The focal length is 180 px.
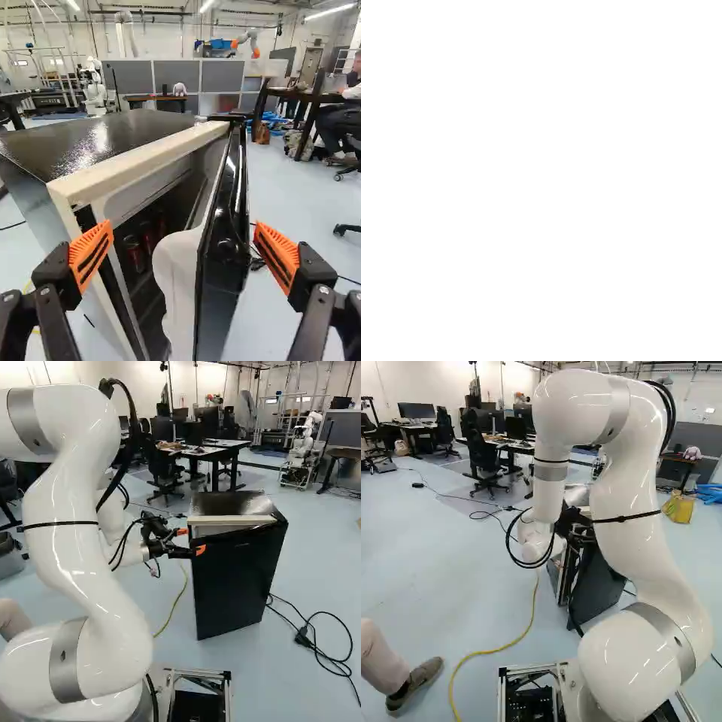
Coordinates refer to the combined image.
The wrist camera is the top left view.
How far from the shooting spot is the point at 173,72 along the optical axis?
10.498 feet

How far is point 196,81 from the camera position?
11.091 ft

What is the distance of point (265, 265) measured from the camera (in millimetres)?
992

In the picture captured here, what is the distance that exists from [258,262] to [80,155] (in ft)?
3.493

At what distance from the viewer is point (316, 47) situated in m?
6.093

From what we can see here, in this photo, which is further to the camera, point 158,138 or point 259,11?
point 259,11

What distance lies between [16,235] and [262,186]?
2.032 metres

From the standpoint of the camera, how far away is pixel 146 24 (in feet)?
19.655

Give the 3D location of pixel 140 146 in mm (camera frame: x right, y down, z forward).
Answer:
(-70, -58, 315)

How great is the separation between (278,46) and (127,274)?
28.076 feet

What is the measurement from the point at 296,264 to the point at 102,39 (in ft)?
25.436

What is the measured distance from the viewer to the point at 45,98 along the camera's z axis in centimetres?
477.1

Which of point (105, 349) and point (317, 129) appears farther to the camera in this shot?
point (317, 129)

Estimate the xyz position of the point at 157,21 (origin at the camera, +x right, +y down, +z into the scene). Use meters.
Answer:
(-0.751, -5.204, 6.011)

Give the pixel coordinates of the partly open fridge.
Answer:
[112, 143]

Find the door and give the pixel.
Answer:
(224, 255)

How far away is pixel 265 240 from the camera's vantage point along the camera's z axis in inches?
5.99

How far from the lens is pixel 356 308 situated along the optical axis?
8.9 centimetres
